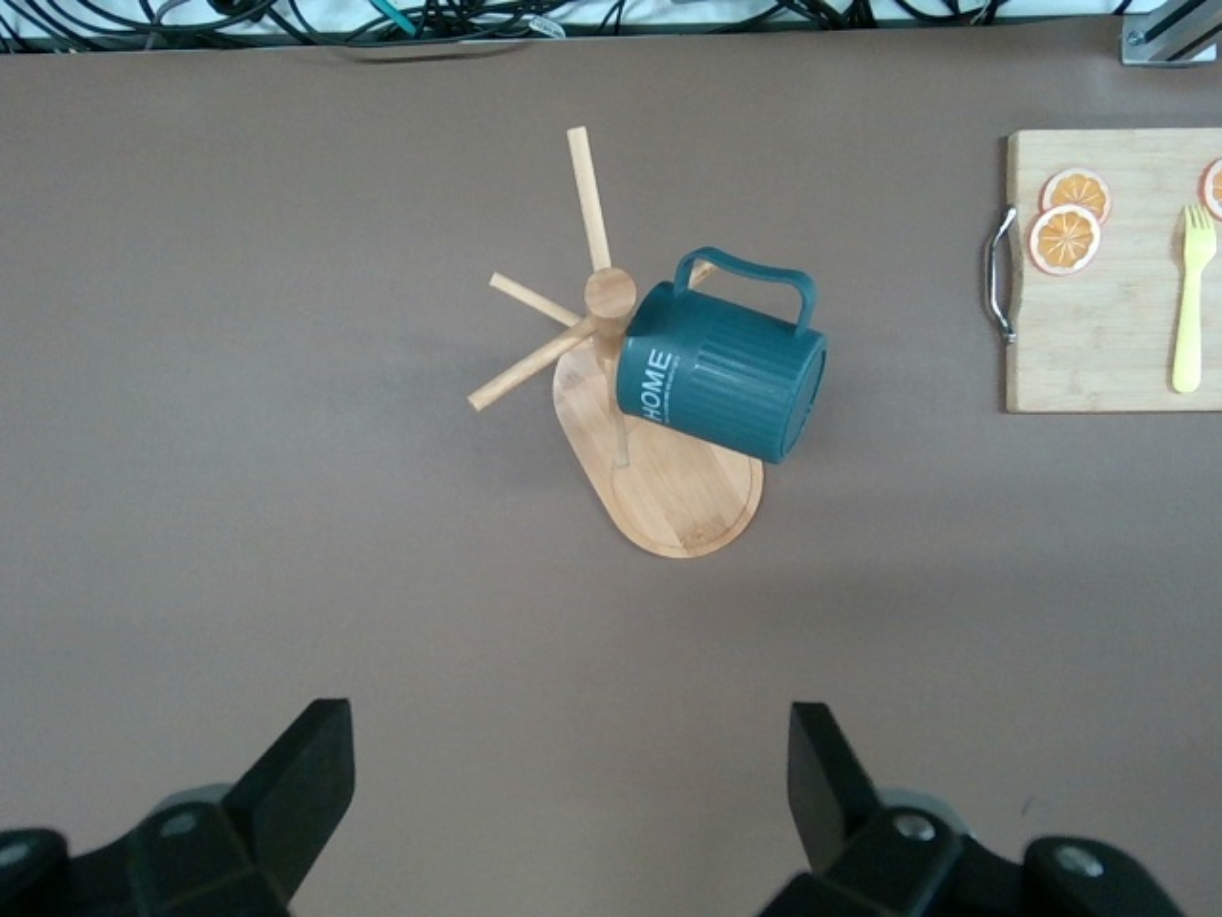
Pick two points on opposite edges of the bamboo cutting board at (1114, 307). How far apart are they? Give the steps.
Physical size ≈ 23.6 cm
Opposite edges: (1114, 130), (1114, 409)
Size in the image = 409 - 130 = 279 px
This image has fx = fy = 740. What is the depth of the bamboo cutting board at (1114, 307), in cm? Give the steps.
Depth = focal length * physical size / size in the image = 740 * 23.6 / 279 = 62.6 cm
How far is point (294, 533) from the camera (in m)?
0.639
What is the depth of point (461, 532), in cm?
64.1
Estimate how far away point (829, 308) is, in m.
0.640
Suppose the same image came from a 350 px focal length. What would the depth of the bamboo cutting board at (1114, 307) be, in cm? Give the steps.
Depth = focal length * physical size / size in the image = 350 * 23.6 / 279 = 29.6 cm
